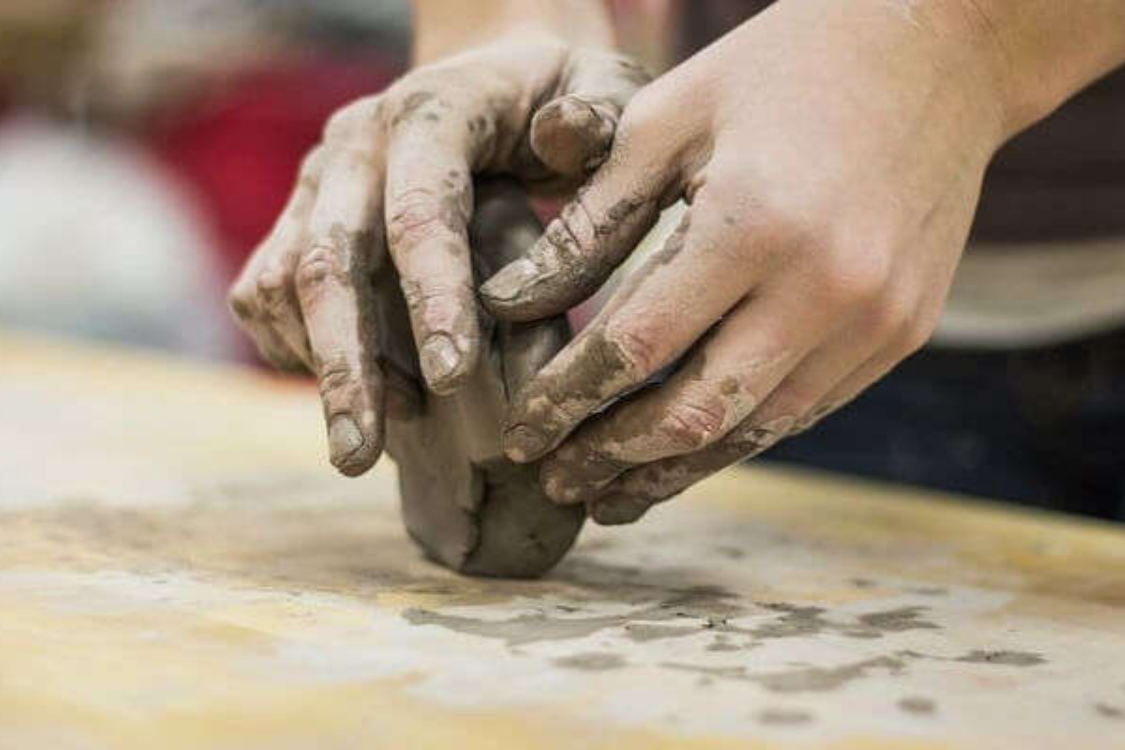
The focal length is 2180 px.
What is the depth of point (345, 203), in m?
0.624
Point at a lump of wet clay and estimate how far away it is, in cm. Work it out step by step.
Position in the image: (467, 426)
Edges: (479, 186), (479, 572)
Size in pixels = 572 − 186 = 386 px
Real size ≈ 11.0 cm
Distance from the camera = focal length × real size ÷ size in pixels = 2180 × 11.0 ÷ 386 = 62.1 cm
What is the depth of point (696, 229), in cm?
55.9
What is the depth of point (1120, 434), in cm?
77.3
